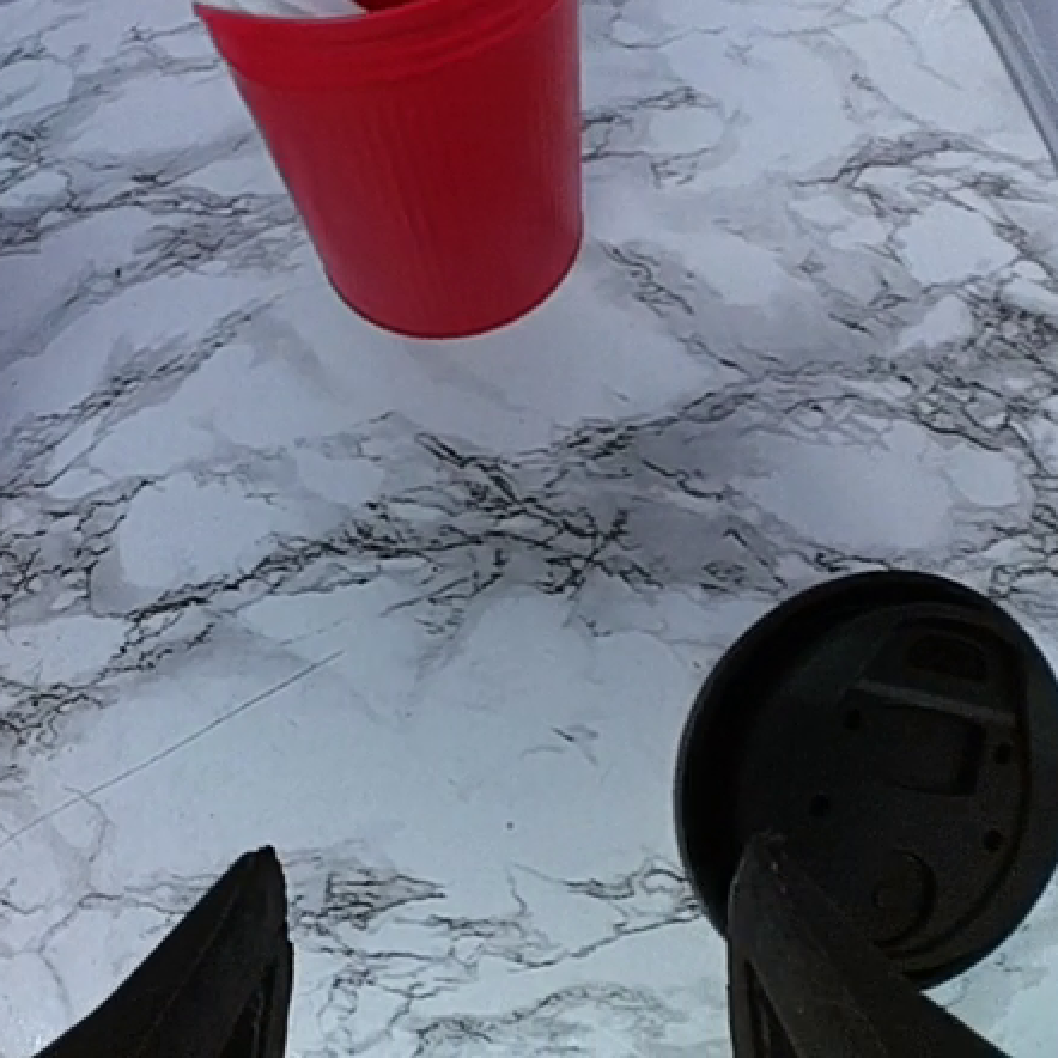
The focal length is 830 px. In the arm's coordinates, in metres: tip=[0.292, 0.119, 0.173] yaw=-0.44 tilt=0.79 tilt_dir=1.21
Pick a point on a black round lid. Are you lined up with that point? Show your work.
Black round lid: pixel (884, 724)
Spot straight below the gripper: (543, 809)
Gap right in the picture ≈ 0.067 m
Gap up in the picture ≈ 0.019 m
Picture right, in the arm's axes = (cos(yaw), sin(yaw)) = (cos(-0.44), sin(-0.44)) = (0.905, -0.426)
Picture up, in the arm's axes = (-sin(yaw), cos(yaw)) = (0.426, 0.905)
Move = gap right · picture right + gap up · picture up = 0.067 · (0.905, -0.426) + 0.019 · (0.426, 0.905) = (0.069, -0.011) m
Target = tip + move = (0.292, 0.119) + (0.069, -0.011) = (0.361, 0.108) m
Distance to move = √(0.069² + (-0.011)²) = 0.070 m
Lined up (within 0.02 m)? 0.070 ≥ 0.02, so no
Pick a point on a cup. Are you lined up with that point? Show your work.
Cup: pixel (420, 123)
Spot straight below the gripper: (543, 809)
Gap right in the picture ≈ -0.024 m
Gap up in the picture ≈ 0.167 m
Picture right, in the arm's axes = (cos(yaw), sin(yaw)) = (cos(-0.44), sin(-0.44)) = (0.905, -0.426)
Picture up, in the arm's axes = (-sin(yaw), cos(yaw)) = (0.426, 0.905)
Move = gap right · picture right + gap up · picture up = -0.024 · (0.905, -0.426) + 0.167 · (0.426, 0.905) = (0.049, 0.161) m
Target = tip + move = (0.292, 0.119) + (0.049, 0.161) = (0.341, 0.280) m
Distance to move = √(0.049² + 0.161²) = 0.168 m
Lined up (within 0.02 m)? 0.168 ≥ 0.02, so no
